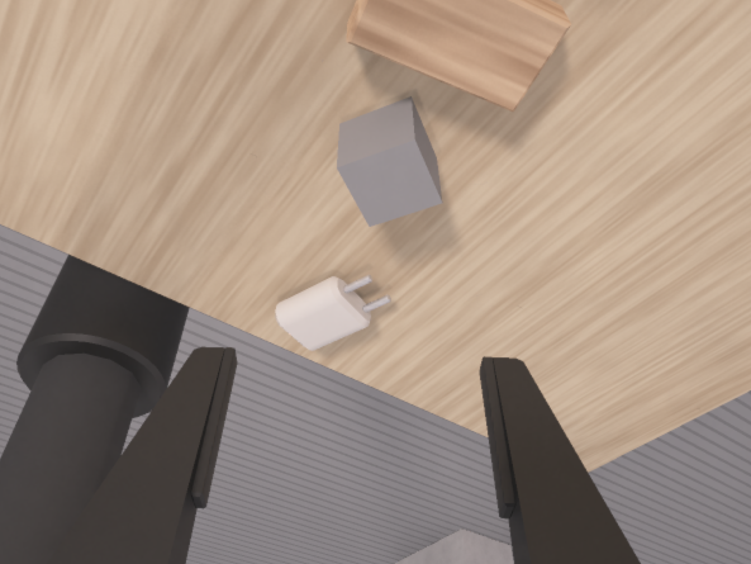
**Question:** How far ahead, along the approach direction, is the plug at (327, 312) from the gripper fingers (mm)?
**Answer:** 153 mm

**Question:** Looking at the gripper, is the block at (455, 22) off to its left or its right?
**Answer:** right

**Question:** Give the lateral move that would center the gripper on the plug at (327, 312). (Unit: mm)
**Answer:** left by 23 mm

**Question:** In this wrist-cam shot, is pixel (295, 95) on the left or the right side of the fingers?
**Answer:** left

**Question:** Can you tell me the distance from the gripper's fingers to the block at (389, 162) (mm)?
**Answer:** 138 mm

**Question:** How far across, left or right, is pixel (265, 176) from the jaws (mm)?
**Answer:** left by 51 mm

